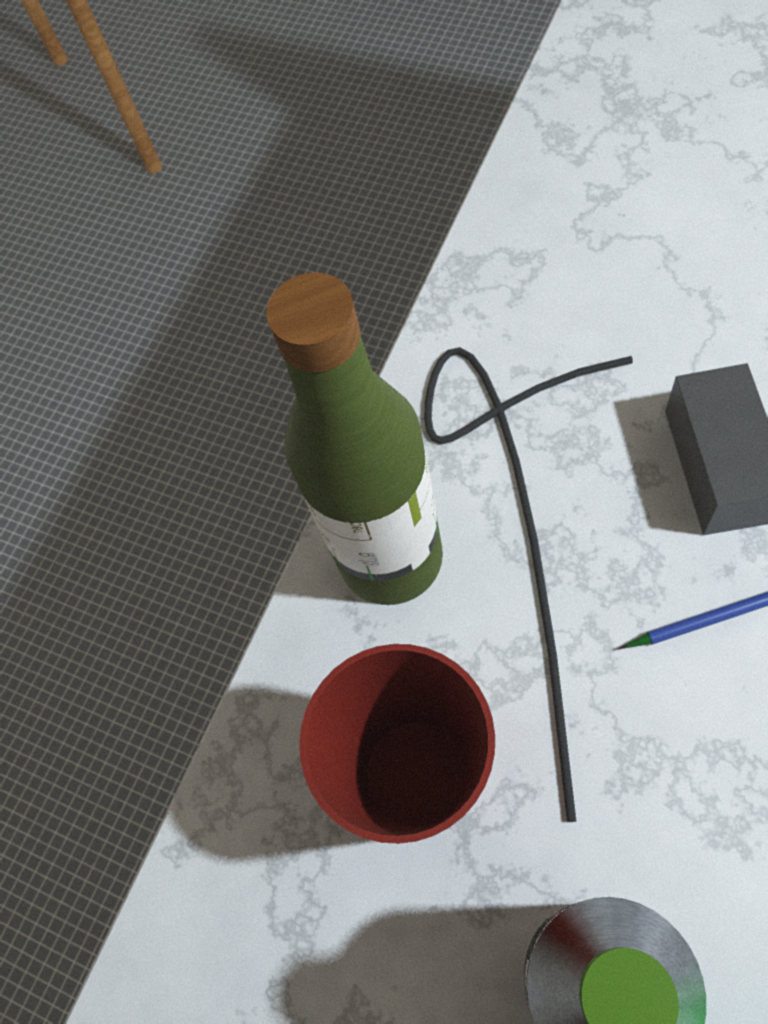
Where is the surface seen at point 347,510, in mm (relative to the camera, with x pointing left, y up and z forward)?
(16, 1, 397)

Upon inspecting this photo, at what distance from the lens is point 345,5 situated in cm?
178.7

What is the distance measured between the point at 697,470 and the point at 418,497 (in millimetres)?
171

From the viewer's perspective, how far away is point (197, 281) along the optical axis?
1.553m

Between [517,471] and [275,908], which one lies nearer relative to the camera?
[275,908]

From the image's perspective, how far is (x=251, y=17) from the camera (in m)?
1.807

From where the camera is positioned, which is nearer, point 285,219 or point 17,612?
point 17,612

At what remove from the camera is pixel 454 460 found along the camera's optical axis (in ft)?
1.787

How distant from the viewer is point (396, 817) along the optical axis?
46.2 centimetres

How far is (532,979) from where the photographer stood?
33.6 centimetres

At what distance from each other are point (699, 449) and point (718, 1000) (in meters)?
0.262

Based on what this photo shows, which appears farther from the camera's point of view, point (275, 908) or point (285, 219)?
point (285, 219)

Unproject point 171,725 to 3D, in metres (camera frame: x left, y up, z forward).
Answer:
(0.286, -0.288, 1.245)

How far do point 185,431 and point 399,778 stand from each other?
1047 mm

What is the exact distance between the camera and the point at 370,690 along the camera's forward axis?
431 mm

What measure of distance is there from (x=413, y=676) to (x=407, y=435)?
11.5cm

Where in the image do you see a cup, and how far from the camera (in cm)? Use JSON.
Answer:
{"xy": [397, 743], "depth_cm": 47.7}

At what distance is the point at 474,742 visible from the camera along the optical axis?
0.428 metres
